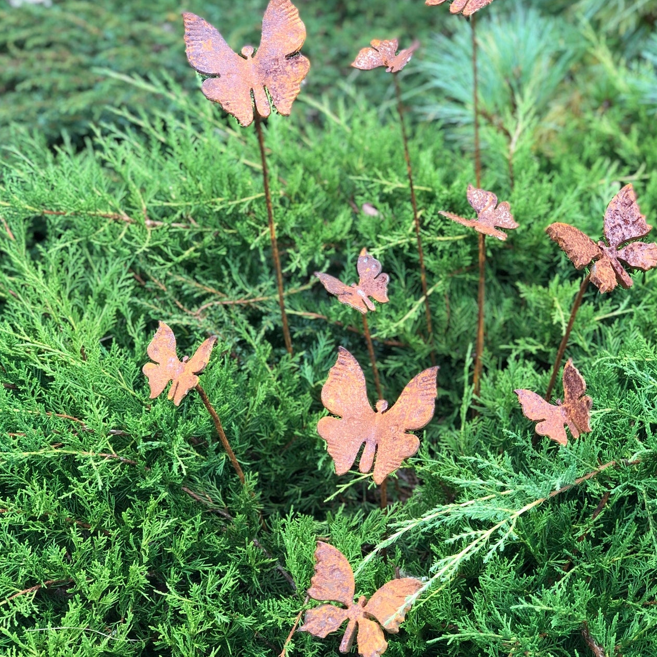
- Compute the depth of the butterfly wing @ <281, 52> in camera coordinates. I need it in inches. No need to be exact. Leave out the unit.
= 33
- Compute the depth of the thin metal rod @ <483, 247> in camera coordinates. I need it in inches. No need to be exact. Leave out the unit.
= 36
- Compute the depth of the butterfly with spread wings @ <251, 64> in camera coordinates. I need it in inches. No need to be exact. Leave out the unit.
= 32
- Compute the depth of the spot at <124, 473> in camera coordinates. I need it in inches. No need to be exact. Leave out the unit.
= 35
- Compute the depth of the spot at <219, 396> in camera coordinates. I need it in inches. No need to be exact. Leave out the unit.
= 37
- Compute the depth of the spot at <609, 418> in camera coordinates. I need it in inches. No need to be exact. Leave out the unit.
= 36
